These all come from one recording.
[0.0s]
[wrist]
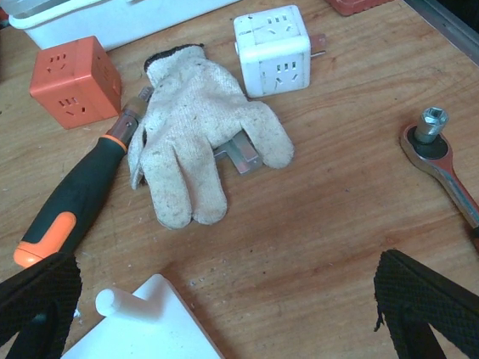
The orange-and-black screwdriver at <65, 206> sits 19 cm from the gripper's fingertips.
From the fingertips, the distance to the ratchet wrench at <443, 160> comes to 21 cm.
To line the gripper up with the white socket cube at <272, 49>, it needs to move 3 cm to the right.
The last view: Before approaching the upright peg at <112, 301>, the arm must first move 6 cm to the left and 6 cm down.
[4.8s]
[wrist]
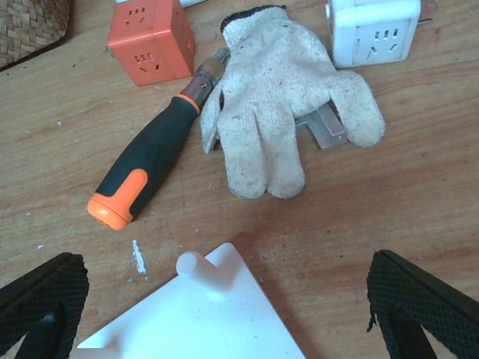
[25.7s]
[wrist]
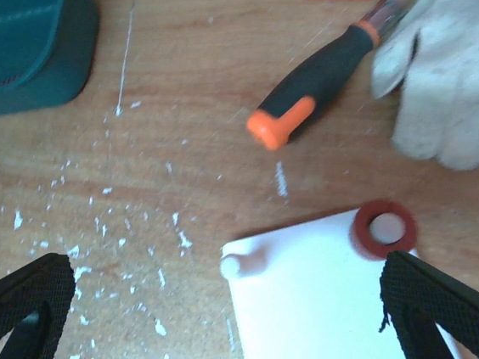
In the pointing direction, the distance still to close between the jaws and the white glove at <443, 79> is 13 cm.
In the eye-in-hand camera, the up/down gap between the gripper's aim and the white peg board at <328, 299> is 10 cm down.
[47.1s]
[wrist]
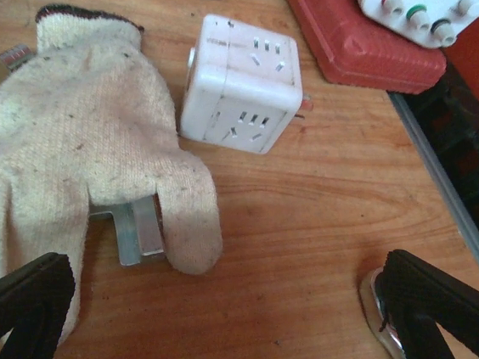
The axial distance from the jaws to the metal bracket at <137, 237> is 4 cm.
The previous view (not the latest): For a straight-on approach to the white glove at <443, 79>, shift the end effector 13 cm to the right and 2 cm up.
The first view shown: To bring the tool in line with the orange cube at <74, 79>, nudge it left.
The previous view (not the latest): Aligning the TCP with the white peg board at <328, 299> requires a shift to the right.
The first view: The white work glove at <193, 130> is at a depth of 25 cm.
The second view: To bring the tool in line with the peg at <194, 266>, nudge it left.
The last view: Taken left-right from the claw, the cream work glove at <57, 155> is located 7 cm to the left.
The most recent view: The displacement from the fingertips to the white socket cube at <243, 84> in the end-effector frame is 1 cm to the right, 3 cm up and 9 cm forward.
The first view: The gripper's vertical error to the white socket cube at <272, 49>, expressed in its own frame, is 3 cm up.
